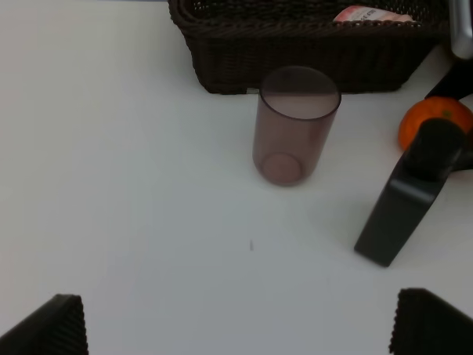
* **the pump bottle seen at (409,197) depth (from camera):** 33.8 cm
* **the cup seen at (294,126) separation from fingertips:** 27.9 cm
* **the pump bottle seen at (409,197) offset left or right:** 12.7 cm to the right
